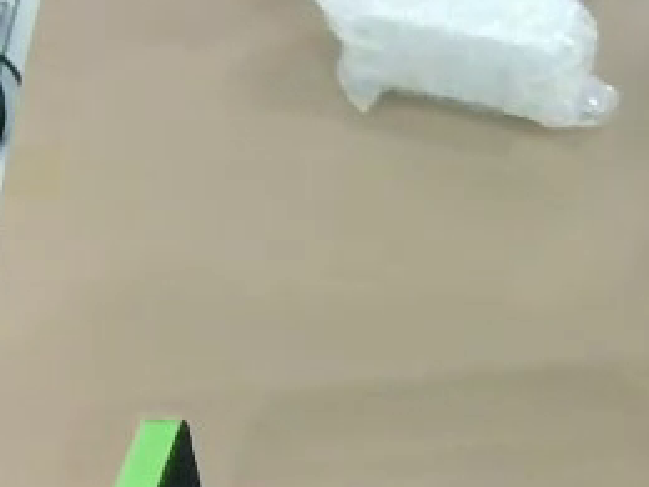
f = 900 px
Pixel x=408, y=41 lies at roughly 539 millimetres from the camera.
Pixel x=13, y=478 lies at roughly 522 millimetres from the camera.
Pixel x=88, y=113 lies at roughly 633 millimetres from the camera.
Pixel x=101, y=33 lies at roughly 664 millimetres from the camera.
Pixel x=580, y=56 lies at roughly 507 millimetres from the camera.
